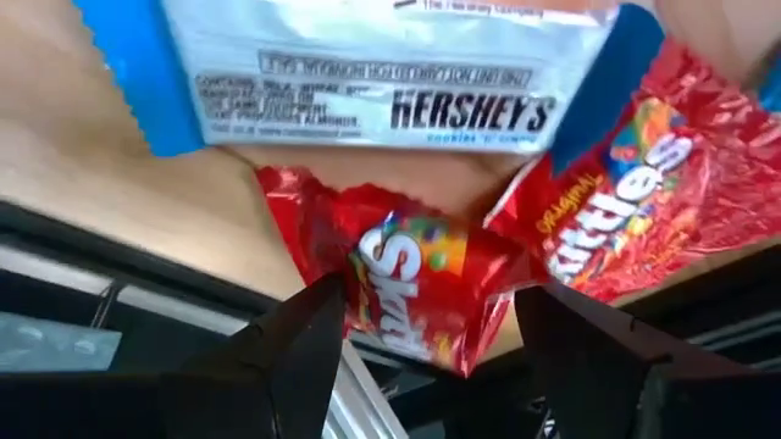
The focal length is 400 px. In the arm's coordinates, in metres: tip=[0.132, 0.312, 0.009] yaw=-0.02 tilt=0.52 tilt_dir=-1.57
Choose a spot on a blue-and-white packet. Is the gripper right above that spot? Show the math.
Blue-and-white packet: at (391, 84)
Where the gripper would land: (436, 286)
Error right in the image ~ -0.012 m
Error up in the image ~ 0.058 m
Image right, in the arm's axes = (cos(yaw), sin(yaw)) = (cos(-0.02), sin(-0.02)) = (1.000, -0.020)
Image up, in the arm's axes = (-sin(yaw), cos(yaw)) = (0.020, 1.000)
Move = error right * image right + error up * image up = -0.012 * (1.000, -0.020) + 0.058 * (0.020, 1.000) = (-0.011, 0.058) m
New position = tip + move = (0.132, 0.312) + (-0.011, 0.058) = (0.121, 0.370) m
Length of the move = sqrt((-0.011)**2 + 0.058**2) = 0.059 m
Lined up (within 0.02 m)? 0.059 >= 0.02, so no
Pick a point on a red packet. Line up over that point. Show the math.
Red packet: at (415, 287)
Where the gripper would land: (436, 286)
Error right in the image ~ -0.007 m
Error up in the image ~ 0.014 m
Image right, in the arm's axes = (cos(yaw), sin(yaw)) = (cos(-0.02), sin(-0.02)) = (1.000, -0.020)
Image up, in the arm's axes = (-sin(yaw), cos(yaw)) = (0.020, 1.000)
Move = error right * image right + error up * image up = -0.007 * (1.000, -0.020) + 0.014 * (0.020, 1.000) = (-0.007, 0.014) m
New position = tip + move = (0.132, 0.312) + (-0.007, 0.014) = (0.125, 0.326) m
Length of the move = sqrt((-0.007)**2 + 0.014**2) = 0.016 m
Lined up to begin with (within 0.02 m)? 0.016 < 0.02, so yes
